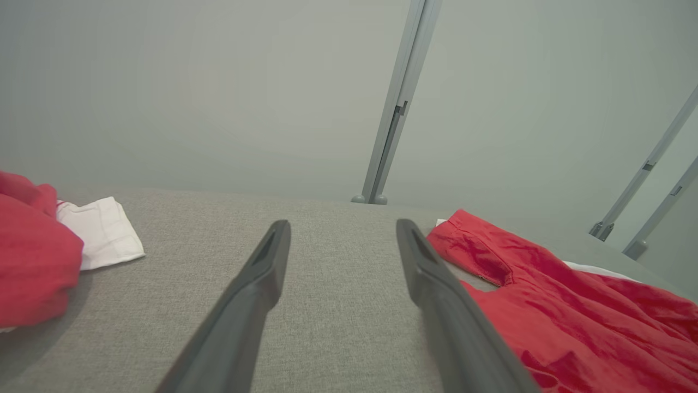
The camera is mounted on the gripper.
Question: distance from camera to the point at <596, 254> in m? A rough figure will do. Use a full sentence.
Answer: The distance between the lens and the point at <596, 254> is 0.45 m.

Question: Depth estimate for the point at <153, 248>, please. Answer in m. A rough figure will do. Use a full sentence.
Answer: In this image, the depth of the point at <153, 248> is roughly 0.25 m.

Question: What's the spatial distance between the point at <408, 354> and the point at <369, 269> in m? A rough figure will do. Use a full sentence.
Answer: The estimated distance from the point at <369, 269> to the point at <408, 354> is 0.09 m.

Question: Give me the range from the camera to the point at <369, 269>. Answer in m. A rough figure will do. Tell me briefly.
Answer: The point at <369, 269> sits 0.28 m from the camera.

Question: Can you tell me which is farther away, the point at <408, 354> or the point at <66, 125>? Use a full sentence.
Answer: Between the point at <408, 354> and the point at <66, 125>, the one lying at greater depth is the point at <66, 125>.

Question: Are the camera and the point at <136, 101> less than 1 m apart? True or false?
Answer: true

